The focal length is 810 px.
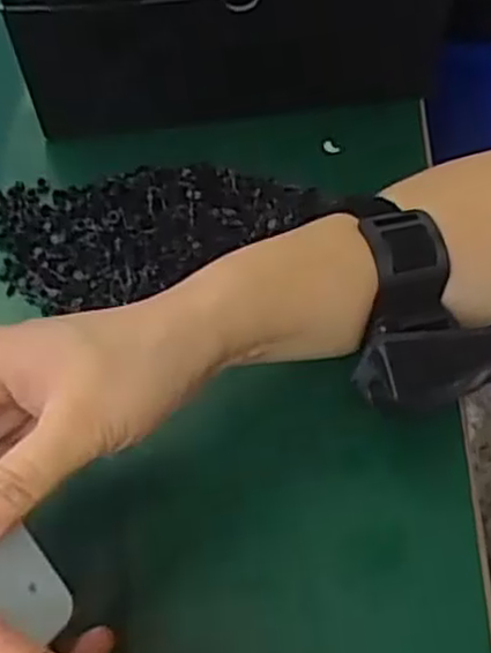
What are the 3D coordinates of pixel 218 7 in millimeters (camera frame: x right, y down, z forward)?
(-13, -165, 422)

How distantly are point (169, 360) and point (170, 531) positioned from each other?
0.320 feet

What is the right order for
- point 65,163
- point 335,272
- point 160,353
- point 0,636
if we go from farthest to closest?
point 65,163 > point 335,272 > point 160,353 > point 0,636

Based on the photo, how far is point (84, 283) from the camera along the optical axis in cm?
41.2

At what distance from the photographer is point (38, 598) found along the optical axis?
28.4 cm

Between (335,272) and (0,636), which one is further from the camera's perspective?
(335,272)

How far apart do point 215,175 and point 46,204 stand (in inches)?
3.64

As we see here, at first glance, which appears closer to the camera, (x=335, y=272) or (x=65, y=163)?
(x=335, y=272)

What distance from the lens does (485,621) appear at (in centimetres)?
31.0

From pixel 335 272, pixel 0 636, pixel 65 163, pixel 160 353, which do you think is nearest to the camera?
pixel 0 636

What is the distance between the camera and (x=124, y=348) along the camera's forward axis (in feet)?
0.944

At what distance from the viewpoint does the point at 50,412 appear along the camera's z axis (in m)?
0.276

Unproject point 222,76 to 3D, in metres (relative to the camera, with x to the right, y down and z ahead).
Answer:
(-0.012, -0.142, 0.464)

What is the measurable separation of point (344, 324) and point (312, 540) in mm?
94

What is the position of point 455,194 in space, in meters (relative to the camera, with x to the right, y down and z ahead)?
(0.096, -0.061, 0.364)

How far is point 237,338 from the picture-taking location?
1.032 ft

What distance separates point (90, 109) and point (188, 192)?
0.084 metres

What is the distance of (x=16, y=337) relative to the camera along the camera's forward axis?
0.288 metres

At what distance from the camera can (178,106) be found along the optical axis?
1.570ft

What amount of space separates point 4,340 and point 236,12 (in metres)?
0.233

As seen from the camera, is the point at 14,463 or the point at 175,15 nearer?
the point at 14,463

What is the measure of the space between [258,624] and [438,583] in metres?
0.075

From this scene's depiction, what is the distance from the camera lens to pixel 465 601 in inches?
12.45
